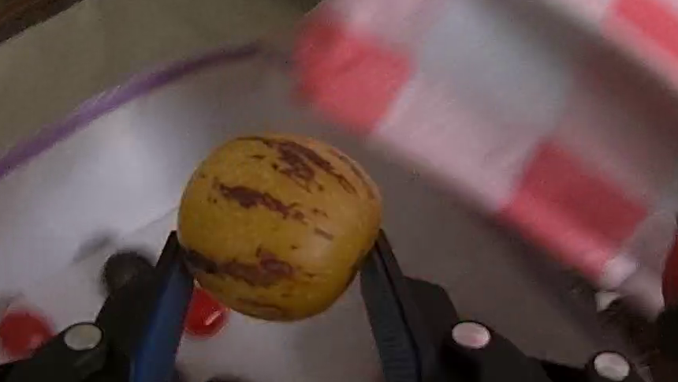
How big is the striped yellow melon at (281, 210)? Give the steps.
True span ≈ 4.1 cm
Opposite edges: (225, 305), (322, 142)
Apparent span = √((322 - 225)² + (305 - 142)²) = 190 px
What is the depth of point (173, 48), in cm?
117.9
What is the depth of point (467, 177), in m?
0.175
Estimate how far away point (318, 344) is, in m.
0.288
